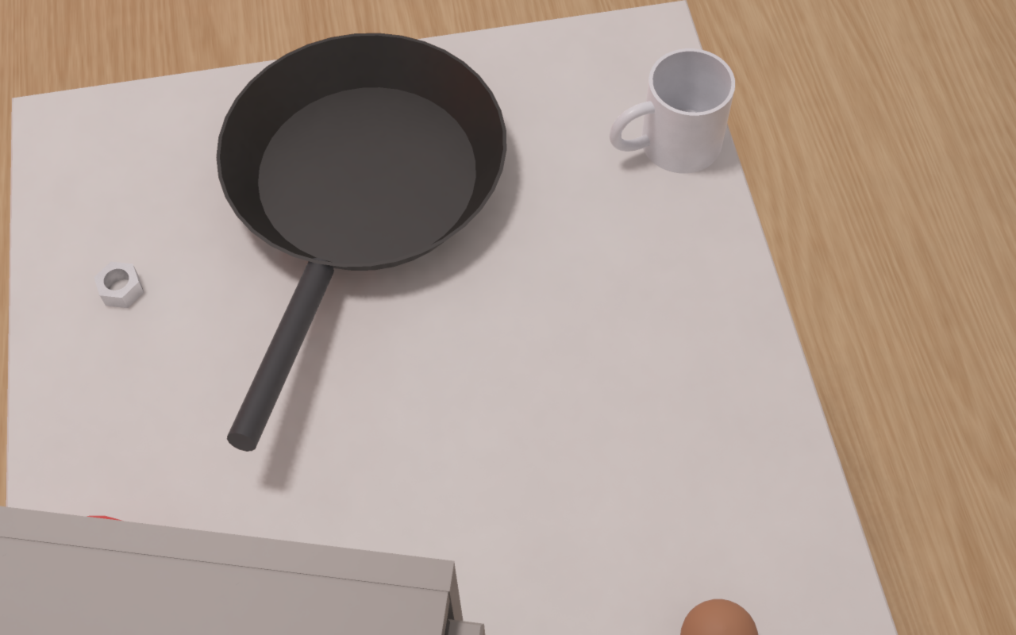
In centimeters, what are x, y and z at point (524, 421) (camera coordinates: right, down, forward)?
(1.2, 8.0, 97.3)

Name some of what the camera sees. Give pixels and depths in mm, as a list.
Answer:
- mug (673, 128): 1036 mm

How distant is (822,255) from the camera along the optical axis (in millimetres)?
2118

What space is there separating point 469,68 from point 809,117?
131.0cm

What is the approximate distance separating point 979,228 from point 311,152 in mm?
1421

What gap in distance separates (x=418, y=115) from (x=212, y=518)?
396mm

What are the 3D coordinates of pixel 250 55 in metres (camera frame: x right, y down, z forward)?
(-0.475, -0.483, 2.344)

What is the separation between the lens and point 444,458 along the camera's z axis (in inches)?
37.77

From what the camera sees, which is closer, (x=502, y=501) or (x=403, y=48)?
(x=502, y=501)

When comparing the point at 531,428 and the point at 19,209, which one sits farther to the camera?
the point at 19,209

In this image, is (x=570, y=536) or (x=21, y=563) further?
(x=570, y=536)

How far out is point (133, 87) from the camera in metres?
1.139

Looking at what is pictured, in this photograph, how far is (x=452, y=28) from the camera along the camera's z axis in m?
2.371

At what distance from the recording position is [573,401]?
98.1 cm

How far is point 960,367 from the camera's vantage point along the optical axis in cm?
201.2

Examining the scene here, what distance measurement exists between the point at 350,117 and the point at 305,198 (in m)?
0.092

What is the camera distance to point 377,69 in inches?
44.17

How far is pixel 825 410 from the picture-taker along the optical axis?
1.978 metres
